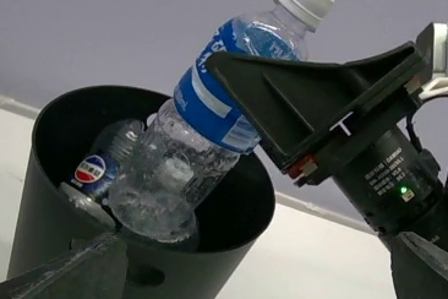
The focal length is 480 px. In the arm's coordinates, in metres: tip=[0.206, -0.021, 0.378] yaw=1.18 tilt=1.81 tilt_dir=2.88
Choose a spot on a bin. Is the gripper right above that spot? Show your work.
Bin: pixel (171, 286)
Where the gripper would land: below the picture
Error right in the picture ≈ 0.006 m
Error up in the picture ≈ 0.124 m
Picture right, in the arm's axes = (cos(yaw), sin(yaw)) = (cos(1.18), sin(1.18)) = (0.381, 0.925)
Picture up, in the arm's axes = (-sin(yaw), cos(yaw)) = (-0.925, 0.381)
Move = error right · picture right + error up · picture up = 0.006 · (0.381, 0.925) + 0.124 · (-0.925, 0.381) = (-0.112, 0.053) m
Goal = tip + move = (0.206, -0.021) + (-0.112, 0.053) = (0.094, 0.032) m
Distance to move = √((-0.112)² + 0.053²) = 0.124 m
Lined up (within 0.02 m)? 0.124 ≥ 0.02, so no
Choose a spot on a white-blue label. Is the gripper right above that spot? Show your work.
White-blue label: pixel (205, 105)
Where the gripper would land: below the picture
Error right in the picture ≈ -0.021 m
Error up in the picture ≈ 0.167 m
Picture right, in the arm's axes = (cos(yaw), sin(yaw)) = (cos(1.18), sin(1.18)) = (0.381, 0.925)
Picture up, in the arm's axes = (-sin(yaw), cos(yaw)) = (-0.925, 0.381)
Move = error right · picture right + error up · picture up = -0.021 · (0.381, 0.925) + 0.167 · (-0.925, 0.381) = (-0.162, 0.044) m
Goal = tip + move = (0.206, -0.021) + (-0.162, 0.044) = (0.044, 0.023) m
Distance to move = √((-0.162)² + 0.044²) = 0.168 m
Lined up (within 0.02 m)? 0.168 ≥ 0.02, so no
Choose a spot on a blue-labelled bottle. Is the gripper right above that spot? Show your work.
Blue-labelled bottle: pixel (198, 134)
Where the gripper would land: below the picture
Error right in the picture ≈ -0.017 m
Error up in the picture ≈ 0.166 m
Picture right, in the arm's axes = (cos(yaw), sin(yaw)) = (cos(1.18), sin(1.18)) = (0.381, 0.925)
Picture up, in the arm's axes = (-sin(yaw), cos(yaw)) = (-0.925, 0.381)
Move = error right · picture right + error up · picture up = -0.017 · (0.381, 0.925) + 0.166 · (-0.925, 0.381) = (-0.160, 0.048) m
Goal = tip + move = (0.206, -0.021) + (-0.160, 0.048) = (0.046, 0.027) m
Distance to move = √((-0.160)² + 0.048²) = 0.167 m
Lined up (within 0.02 m)? 0.167 ≥ 0.02, so no
